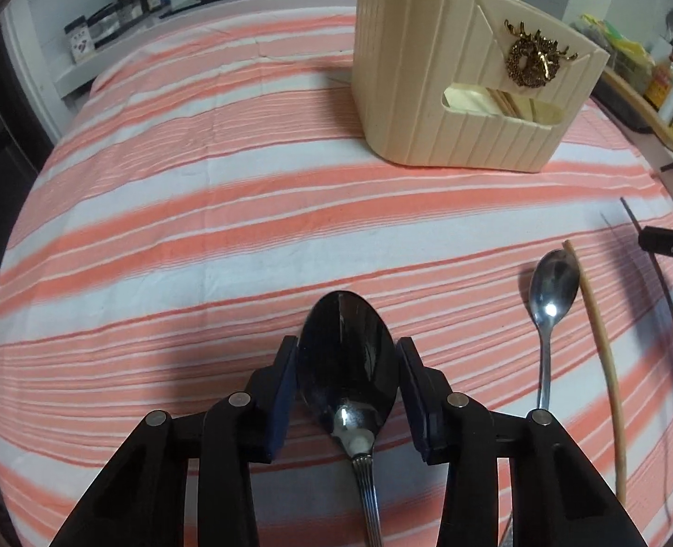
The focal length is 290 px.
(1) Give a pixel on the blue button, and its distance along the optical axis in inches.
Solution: Not visible.
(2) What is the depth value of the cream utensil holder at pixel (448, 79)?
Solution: 4.7 inches.
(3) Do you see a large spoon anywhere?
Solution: Yes.
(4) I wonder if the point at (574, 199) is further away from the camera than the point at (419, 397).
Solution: Yes.
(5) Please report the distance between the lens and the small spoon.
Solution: 4.9 inches.
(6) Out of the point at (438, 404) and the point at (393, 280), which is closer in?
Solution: The point at (438, 404).
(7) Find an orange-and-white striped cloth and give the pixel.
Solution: (209, 224)
